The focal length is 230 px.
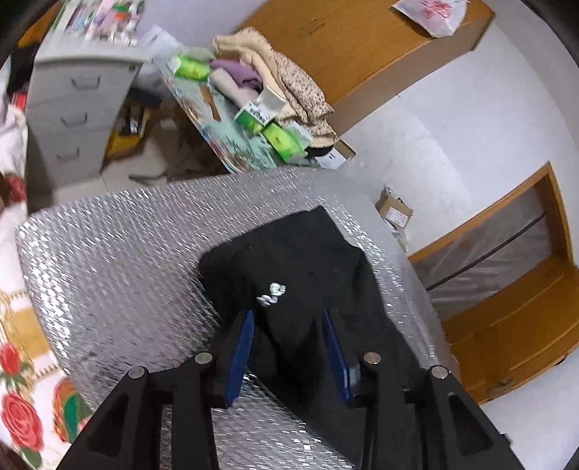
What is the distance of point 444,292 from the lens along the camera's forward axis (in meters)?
1.627

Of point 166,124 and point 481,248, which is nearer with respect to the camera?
point 166,124

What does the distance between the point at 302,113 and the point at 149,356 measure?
0.774 metres

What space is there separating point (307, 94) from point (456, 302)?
199.8 cm

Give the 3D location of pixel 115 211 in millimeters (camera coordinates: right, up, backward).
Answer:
(-105, 17, -110)

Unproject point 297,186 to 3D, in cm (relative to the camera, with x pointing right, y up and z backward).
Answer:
(1.1, 6.7, -31.6)

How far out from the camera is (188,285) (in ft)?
0.404

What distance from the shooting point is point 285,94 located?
2.164 ft

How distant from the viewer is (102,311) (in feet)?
0.253

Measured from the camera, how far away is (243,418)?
9.3cm

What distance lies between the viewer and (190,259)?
0.441 feet

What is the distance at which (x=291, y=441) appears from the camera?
3.90 inches

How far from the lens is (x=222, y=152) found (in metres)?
0.474

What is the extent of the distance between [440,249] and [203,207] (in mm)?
1898

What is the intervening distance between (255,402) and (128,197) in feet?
0.491

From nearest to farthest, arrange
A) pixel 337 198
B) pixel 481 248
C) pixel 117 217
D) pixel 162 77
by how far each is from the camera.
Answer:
pixel 117 217
pixel 337 198
pixel 162 77
pixel 481 248

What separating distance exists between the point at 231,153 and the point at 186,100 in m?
0.210

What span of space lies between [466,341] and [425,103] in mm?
1713

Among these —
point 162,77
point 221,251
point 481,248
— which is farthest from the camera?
point 481,248

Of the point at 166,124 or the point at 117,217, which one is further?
the point at 166,124

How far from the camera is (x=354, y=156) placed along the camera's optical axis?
4.783 feet

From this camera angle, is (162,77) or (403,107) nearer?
(162,77)

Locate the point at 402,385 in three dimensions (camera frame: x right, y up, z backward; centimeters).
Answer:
(3.8, -4.9, -5.7)
